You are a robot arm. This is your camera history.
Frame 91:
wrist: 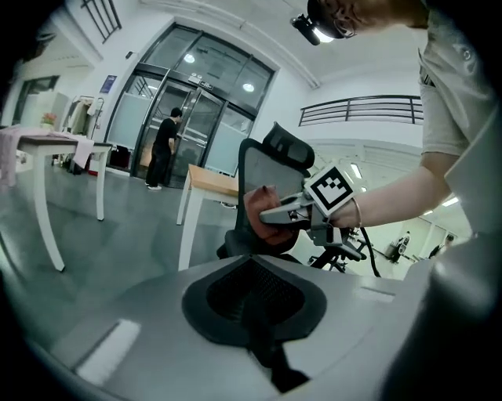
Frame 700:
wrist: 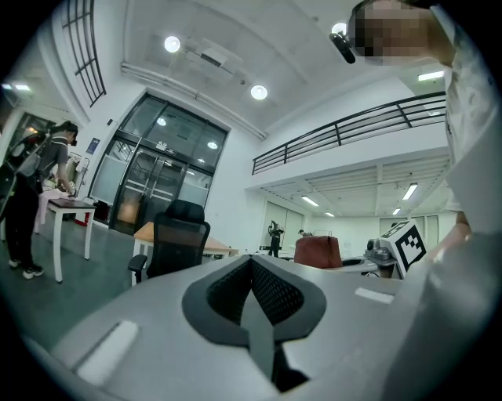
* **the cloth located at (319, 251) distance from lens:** 0.18 m
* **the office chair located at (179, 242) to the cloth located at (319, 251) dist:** 1.08 m
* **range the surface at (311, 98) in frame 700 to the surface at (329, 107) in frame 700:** 0.71 m
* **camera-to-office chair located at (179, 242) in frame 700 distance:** 0.91 m
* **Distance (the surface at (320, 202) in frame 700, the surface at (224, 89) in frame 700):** 5.67 m
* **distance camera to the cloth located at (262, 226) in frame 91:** 0.27 m
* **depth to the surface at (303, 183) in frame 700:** 3.20 m
